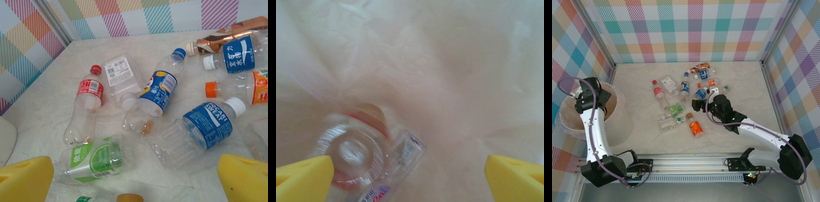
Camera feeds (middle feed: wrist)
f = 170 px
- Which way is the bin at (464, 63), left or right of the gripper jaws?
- Right
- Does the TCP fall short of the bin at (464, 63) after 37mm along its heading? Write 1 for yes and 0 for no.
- 1
